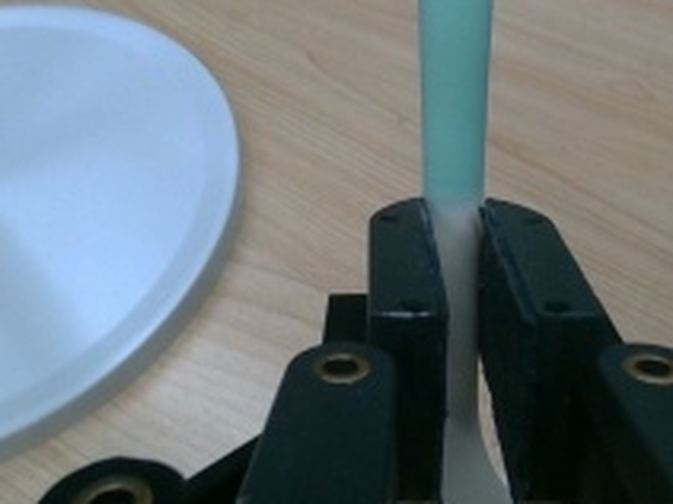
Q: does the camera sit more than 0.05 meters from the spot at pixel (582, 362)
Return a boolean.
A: true
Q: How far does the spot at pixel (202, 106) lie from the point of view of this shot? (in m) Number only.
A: 0.274
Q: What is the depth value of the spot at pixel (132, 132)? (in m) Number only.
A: 0.269
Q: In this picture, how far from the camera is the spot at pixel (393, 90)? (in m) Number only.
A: 0.289
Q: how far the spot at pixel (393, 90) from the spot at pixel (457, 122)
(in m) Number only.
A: 0.205
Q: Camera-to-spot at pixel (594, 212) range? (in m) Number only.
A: 0.247
